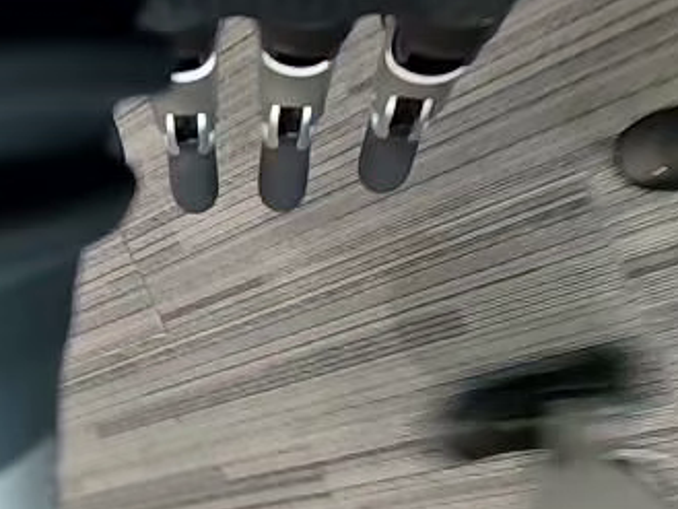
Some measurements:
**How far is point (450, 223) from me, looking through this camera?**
approx. 0.653 metres

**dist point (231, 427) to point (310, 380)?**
approx. 0.127 metres

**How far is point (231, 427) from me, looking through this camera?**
approx. 0.765 metres

